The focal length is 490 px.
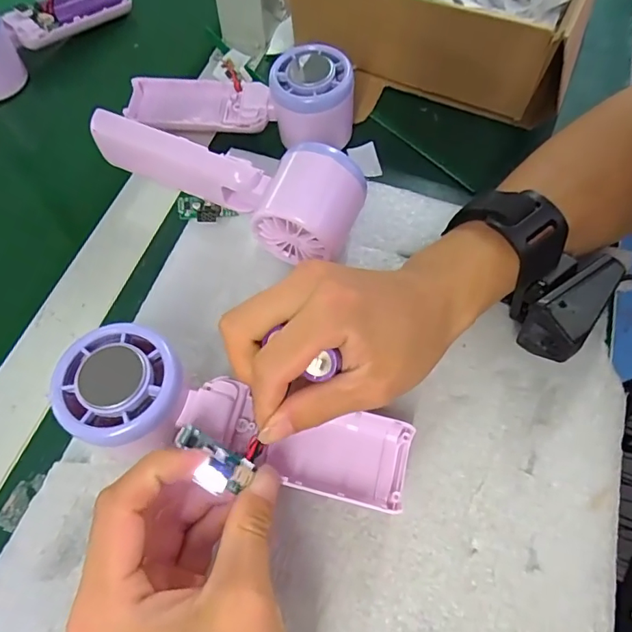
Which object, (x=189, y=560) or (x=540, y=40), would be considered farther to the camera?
(x=540, y=40)

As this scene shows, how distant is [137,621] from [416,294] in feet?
0.561

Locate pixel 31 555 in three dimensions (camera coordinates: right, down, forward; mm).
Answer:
(-136, 115, 233)

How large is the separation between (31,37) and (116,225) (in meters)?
0.201

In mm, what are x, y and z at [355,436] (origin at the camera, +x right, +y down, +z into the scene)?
(20, 60, 244)

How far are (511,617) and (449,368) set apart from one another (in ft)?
0.402

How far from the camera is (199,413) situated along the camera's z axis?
0.752 ft

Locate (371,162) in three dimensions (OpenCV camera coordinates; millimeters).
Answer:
(41, -113, 358)

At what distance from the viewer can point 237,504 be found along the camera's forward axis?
0.200 meters

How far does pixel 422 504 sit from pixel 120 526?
145mm

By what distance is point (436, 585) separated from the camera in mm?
229

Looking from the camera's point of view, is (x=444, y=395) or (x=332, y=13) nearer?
(x=444, y=395)

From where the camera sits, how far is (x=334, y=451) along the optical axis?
9.49 inches

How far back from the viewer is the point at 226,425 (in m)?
0.229

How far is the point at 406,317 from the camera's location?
0.224m

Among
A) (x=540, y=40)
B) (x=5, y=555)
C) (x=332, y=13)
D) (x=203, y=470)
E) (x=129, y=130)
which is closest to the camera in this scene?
(x=203, y=470)

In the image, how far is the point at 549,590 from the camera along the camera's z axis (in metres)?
0.227

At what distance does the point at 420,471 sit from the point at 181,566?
123mm

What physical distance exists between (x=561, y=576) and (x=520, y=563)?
0.019 metres

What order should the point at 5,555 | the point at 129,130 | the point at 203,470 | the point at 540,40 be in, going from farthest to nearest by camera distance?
the point at 540,40, the point at 129,130, the point at 5,555, the point at 203,470

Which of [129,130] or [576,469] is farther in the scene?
[129,130]

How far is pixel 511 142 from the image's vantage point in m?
0.369

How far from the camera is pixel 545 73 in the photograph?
0.333 meters
